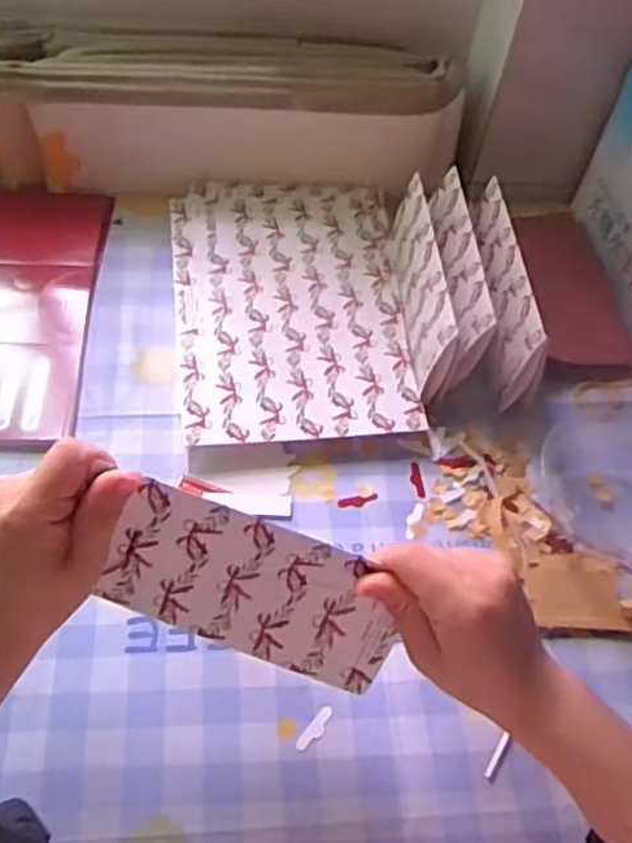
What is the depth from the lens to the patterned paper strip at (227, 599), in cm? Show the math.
Opposite edges: (114, 532), (398, 641)
True size across the line of sight ≈ 15.1 cm
Size in the image = √((398 − 114)² + (641 − 532)²) = 304 px
Focal length ≈ 760 px
Distance = focal length × true size / size in the image = 760 × 15.1 / 304 = 37.8 cm
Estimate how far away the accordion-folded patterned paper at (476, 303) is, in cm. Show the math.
Opposite edges: (451, 168), (504, 410)
True size across the line of sight ≈ 19.0 cm
Size in the image = √((504 − 451)² + (410 − 168)²) = 248 px
Distance = focal length × true size / size in the image = 760 × 19.0 / 248 = 58.2 cm
